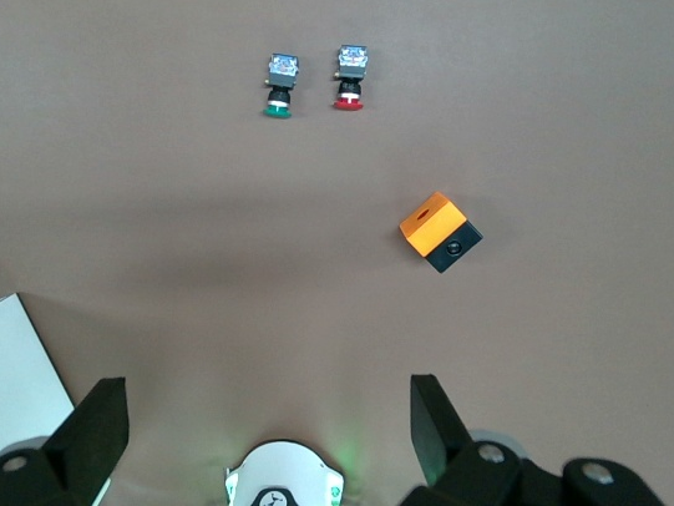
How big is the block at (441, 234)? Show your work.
Actual size ≈ 8.6 cm
Opposite edges: (417, 208), (461, 255)
Size in pixels = √((461 − 417)² + (255 − 208)²) = 64 px
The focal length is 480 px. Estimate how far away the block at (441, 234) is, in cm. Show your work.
Depth = focal length × actual size / size in pixels = 480 × 8.6 / 64 = 64.5 cm
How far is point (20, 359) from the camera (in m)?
0.688
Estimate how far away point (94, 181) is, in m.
0.695
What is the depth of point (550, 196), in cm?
65.7
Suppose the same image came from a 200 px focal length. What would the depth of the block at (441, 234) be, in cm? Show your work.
Depth = focal length × actual size / size in pixels = 200 × 8.6 / 64 = 26.9 cm
